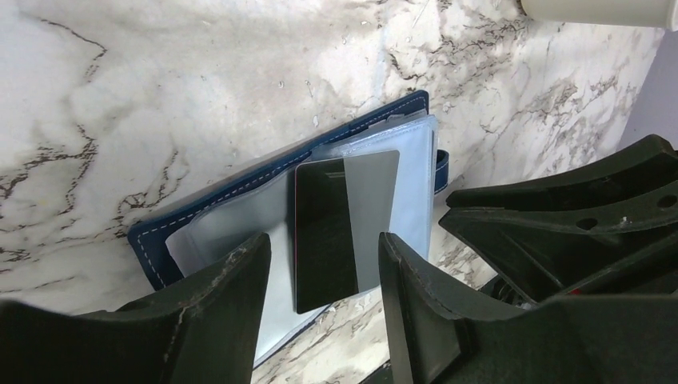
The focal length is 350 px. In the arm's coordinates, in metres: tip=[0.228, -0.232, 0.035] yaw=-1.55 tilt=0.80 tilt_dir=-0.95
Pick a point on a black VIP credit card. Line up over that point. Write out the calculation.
Black VIP credit card: at (344, 187)
Where the gripper would land: (306, 227)
Error right in the picture ~ 0.018 m
Error up in the picture ~ 0.017 m
Picture right, in the arm's axes = (cos(yaw), sin(yaw)) = (cos(-1.55), sin(-1.55)) = (0.021, -1.000)
Picture up, in the arm's axes = (-sin(yaw), cos(yaw)) = (1.000, 0.021)
Move = error right * picture right + error up * picture up = 0.018 * (0.021, -1.000) + 0.017 * (1.000, 0.021) = (0.017, -0.018) m
Target = tip + move = (0.228, -0.232) + (0.017, -0.018) = (0.245, -0.250) m
Distance to move = sqrt(0.017**2 + (-0.018)**2) = 0.025 m
Lined up before moving (within 0.02 m)? 0.025 >= 0.02, so no
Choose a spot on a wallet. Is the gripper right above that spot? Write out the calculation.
Wallet: at (241, 206)
Where the gripper would land: (306, 227)
Error right in the picture ~ -0.028 m
Error up in the picture ~ 0.019 m
Picture right, in the arm's axes = (cos(yaw), sin(yaw)) = (cos(-1.55), sin(-1.55)) = (0.021, -1.000)
Picture up, in the arm's axes = (-sin(yaw), cos(yaw)) = (1.000, 0.021)
Move = error right * picture right + error up * picture up = -0.028 * (0.021, -1.000) + 0.019 * (1.000, 0.021) = (0.018, 0.028) m
Target = tip + move = (0.228, -0.232) + (0.018, 0.028) = (0.246, -0.204) m
Distance to move = sqrt(0.018**2 + 0.028**2) = 0.033 m
Lined up (within 0.02 m)? 0.033 >= 0.02, so no
